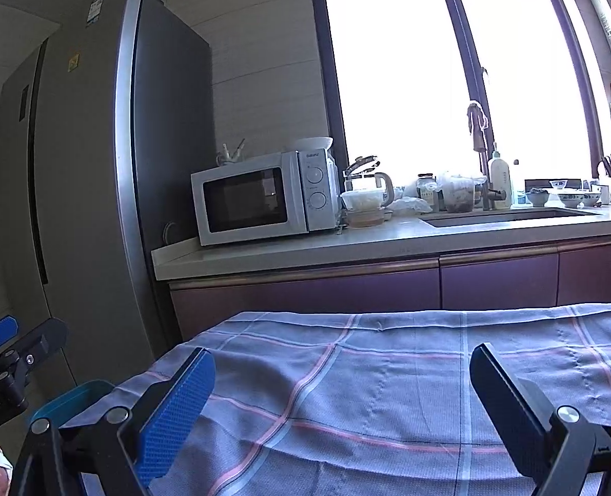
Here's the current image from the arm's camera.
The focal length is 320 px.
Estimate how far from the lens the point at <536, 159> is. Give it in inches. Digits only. 46.8
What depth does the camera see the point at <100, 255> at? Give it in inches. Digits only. 30.0
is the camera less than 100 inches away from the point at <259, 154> yes
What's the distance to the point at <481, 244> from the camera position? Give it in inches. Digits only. 26.0
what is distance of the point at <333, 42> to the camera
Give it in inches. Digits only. 49.8
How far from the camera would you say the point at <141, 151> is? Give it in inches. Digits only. 32.4
